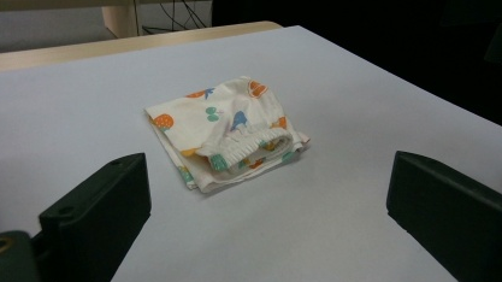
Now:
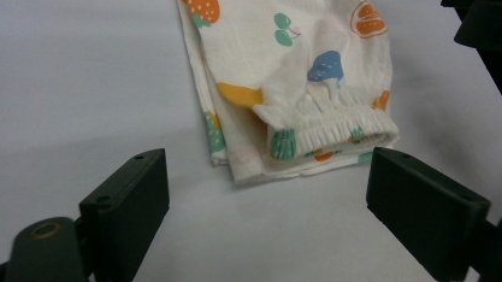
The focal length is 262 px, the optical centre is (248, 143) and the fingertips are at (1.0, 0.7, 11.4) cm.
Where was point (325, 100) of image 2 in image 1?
[239, 136]
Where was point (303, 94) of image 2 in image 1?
[223, 137]
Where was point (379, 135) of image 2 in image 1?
[283, 140]
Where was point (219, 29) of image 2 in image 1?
[175, 128]
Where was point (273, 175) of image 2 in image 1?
[224, 182]
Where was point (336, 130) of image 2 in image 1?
[249, 146]
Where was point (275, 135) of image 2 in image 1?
[211, 160]
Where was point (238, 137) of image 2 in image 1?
[197, 170]
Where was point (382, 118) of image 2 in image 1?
[276, 131]
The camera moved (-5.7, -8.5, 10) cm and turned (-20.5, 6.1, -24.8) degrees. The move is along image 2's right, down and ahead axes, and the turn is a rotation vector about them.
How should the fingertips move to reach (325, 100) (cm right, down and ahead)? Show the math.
Same point in image 1: (239, 136)
Lens distortion: small
With the camera's turn undone = (239, 136) rotated by (20.5, -6.1, 24.8) degrees = (235, 30)
Disparity in x = 235 − 325 = -90 px
Pixels from centre = 235 − 248 = -13 px
Depth = (focal length × move right − pixels from centre × move ahead) / disparity = (262 × (-5.7) − (-13) × 10) / (-90) = (-1493.4 − (-130)) / (-90) = -1363.4 / (-90) = 15.1 cm
Right of the camera = (x − centre x) × depth / focal length = (325 − 248) × 15.1 / 262 = 4.4 cm
Down from the camera = (y − centre y) × depth / focal length = (100 − 143) × 15.1 / 262 = -2.5 cm
From the fingertips = (right, down, depth) − fingertips = (4.4, -2.5, 15.1) − (1.0, 0.7, 11.4) = (3.4, -3.2, 3.7) cm
If I closed now, would that point be between the fingertips? no
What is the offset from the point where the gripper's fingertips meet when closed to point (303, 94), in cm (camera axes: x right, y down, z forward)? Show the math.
Same point in image 1: (223, 137)
Lens distortion: small
With the camera's turn undone = (223, 137) rotated by (20.5, -6.1, 24.8) degrees = (219, 22)
Disparity in x = 219 − 303 = -84 px
Pixels from centre = 219 − 248 = -29 px
Depth = (focal length × move right − pixels from centre × move ahead) / disparity = (262 × (-5.7) − (-29) × 10) / (-84) = (-1493.4 − (-290)) / (-84) = -1203.4 / (-84) = 14.3 cm
Right of the camera = (x − centre x) × depth / focal length = (303 − 248) × 14.3 / 262 = 3.0 cm
Down from the camera = (y − centre y) × depth / focal length = (94 − 143) × 14.3 / 262 = -2.7 cm
From the fingertips = (right, down, depth) − fingertips = (3.0, -2.7, 14.3) − (1.0, 0.7, 11.4) = (2.0, -3.4, 2.9) cm
If I closed now, would that point be between the fingertips? no
